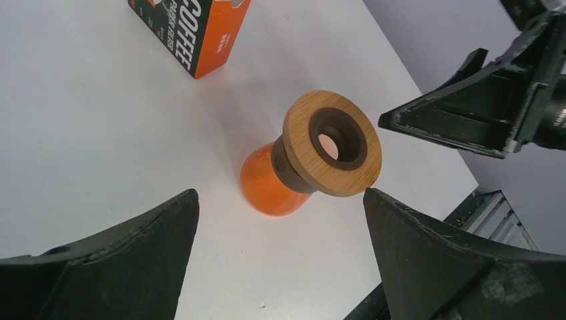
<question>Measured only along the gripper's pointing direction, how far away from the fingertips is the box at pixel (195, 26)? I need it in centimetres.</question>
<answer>21.8 centimetres</answer>
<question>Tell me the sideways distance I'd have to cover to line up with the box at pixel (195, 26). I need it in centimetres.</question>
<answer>9.1 centimetres to the left</answer>
